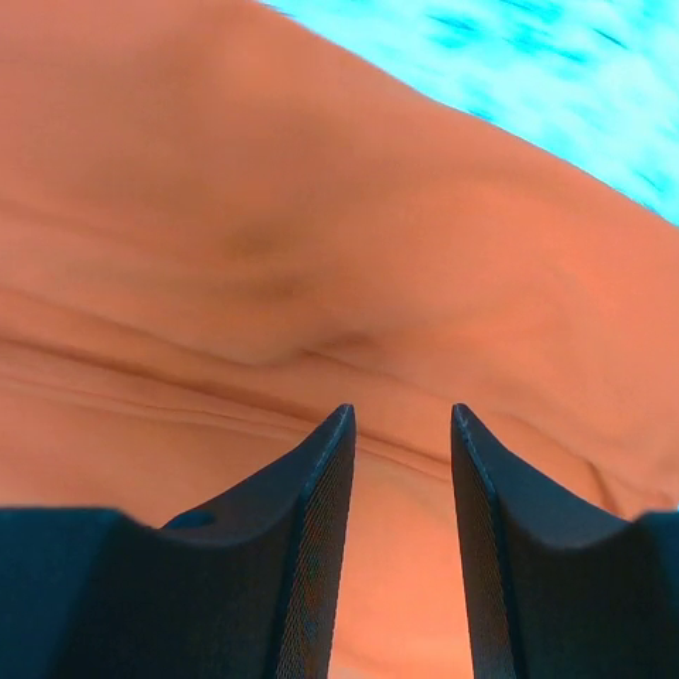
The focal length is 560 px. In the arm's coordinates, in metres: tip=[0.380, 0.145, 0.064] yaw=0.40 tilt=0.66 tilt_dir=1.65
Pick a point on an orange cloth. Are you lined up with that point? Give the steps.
Orange cloth: pixel (228, 234)
Going straight down, the gripper lands at: (369, 364)
Error right in the image ~ -0.044 m
Error up in the image ~ 0.046 m
Image right, in the arm's axes = (cos(yaw), sin(yaw)) = (cos(0.40), sin(0.40)) = (0.921, 0.389)
Image up, in the arm's axes = (-sin(yaw), cos(yaw)) = (-0.389, 0.921)
Move = error right * image right + error up * image up = -0.044 * (0.921, 0.389) + 0.046 * (-0.389, 0.921) = (-0.058, 0.025) m
New position = tip + move = (0.380, 0.145) + (-0.058, 0.025) = (0.322, 0.170) m
Distance to move = sqrt((-0.058)**2 + 0.025**2) = 0.063 m
Lined up (within 0.02 m)? 0.063 >= 0.02, so no
